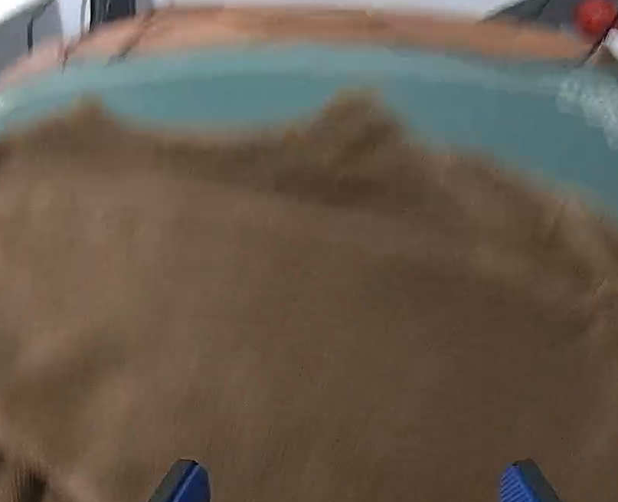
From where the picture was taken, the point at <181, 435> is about 14.7 cm away.
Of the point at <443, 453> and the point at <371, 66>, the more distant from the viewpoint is the point at <371, 66>.
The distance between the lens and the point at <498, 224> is 19.9 cm.
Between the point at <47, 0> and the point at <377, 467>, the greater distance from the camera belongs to the point at <47, 0>.
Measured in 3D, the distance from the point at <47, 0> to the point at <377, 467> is 248.9 cm.
